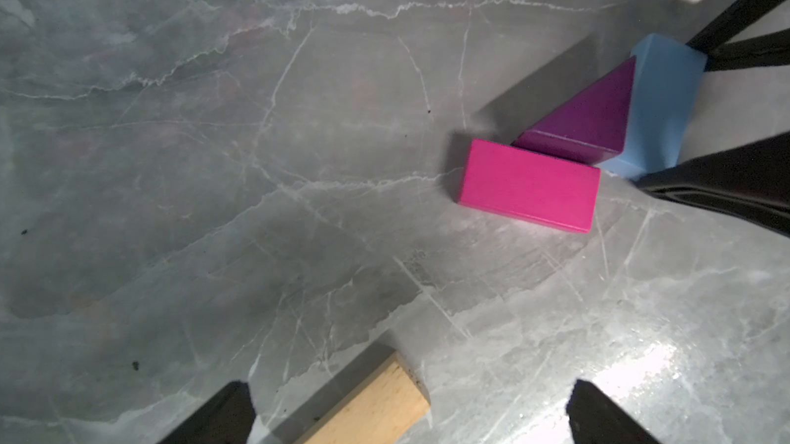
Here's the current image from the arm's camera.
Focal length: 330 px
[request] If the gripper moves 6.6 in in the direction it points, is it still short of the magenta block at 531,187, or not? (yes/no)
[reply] No.
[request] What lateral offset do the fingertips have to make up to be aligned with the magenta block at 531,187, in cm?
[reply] 5.2 cm right, approximately.
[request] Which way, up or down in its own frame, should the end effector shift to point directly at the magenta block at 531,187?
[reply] The gripper should go up.
